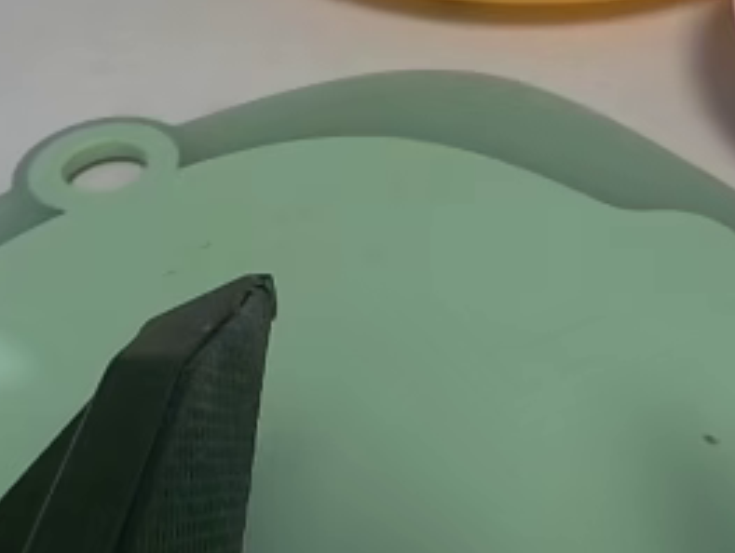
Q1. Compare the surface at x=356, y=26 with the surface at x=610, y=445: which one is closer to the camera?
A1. the surface at x=610, y=445

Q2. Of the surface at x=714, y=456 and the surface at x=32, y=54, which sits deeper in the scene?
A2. the surface at x=32, y=54

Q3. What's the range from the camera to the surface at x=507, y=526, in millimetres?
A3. 182 millimetres

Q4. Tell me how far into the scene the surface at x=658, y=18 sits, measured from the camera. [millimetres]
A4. 308 millimetres

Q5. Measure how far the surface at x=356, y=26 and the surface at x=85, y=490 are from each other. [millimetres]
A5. 245 millimetres

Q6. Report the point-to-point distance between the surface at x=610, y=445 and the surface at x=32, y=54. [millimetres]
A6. 211 millimetres

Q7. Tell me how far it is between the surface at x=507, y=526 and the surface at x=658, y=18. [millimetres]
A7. 182 millimetres

